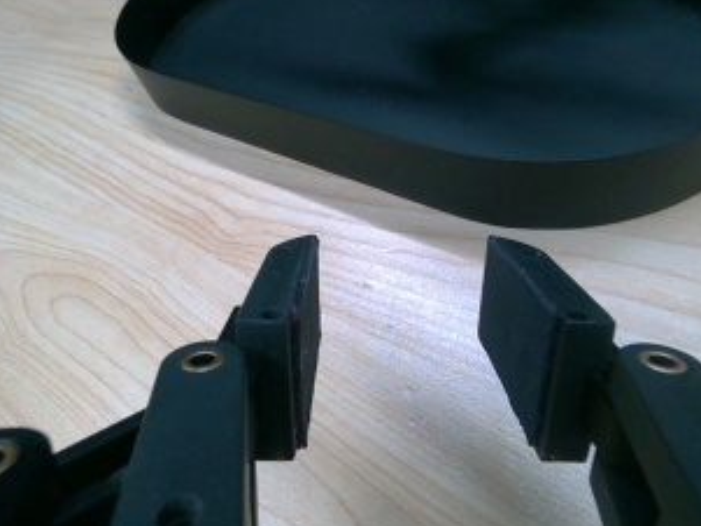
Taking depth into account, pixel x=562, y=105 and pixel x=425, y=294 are 9.0 centimeters apart.
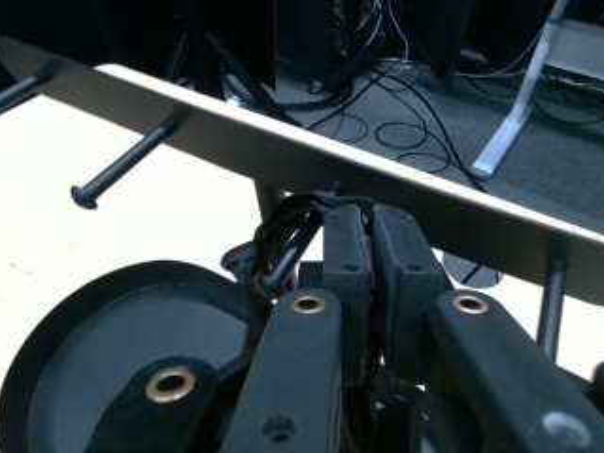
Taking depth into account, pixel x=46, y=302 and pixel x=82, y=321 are 4.3 centimeters apart.
